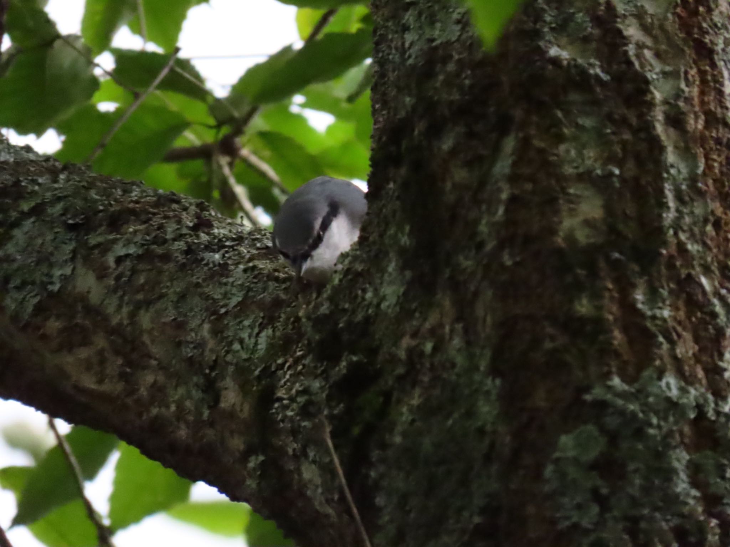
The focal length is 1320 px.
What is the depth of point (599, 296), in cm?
35.8
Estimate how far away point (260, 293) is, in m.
0.422
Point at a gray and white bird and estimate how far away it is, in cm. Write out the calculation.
Pixel: (319, 225)
Opposite edges: (294, 270), (346, 180)
Apparent span = √((346 - 294)² + (270 - 180)²) = 104 px
True span ≈ 4.5 cm
Distance = focal length · true span / apparent span = 1320 · 4.5 / 104 = 57.1 cm
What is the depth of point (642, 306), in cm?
35.9
